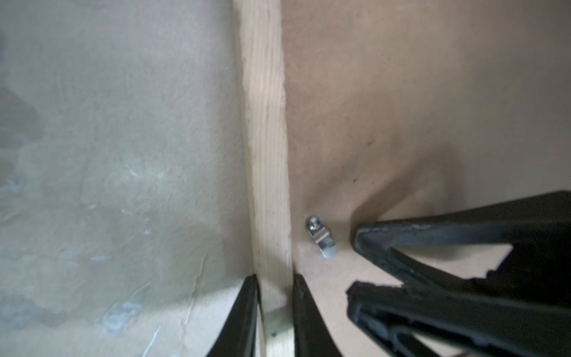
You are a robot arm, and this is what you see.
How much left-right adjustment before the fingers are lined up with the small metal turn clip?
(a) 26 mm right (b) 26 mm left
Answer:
(a) 26 mm right
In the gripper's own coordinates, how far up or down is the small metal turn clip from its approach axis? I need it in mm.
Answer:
12 mm up
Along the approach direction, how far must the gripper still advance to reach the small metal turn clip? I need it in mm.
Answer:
17 mm
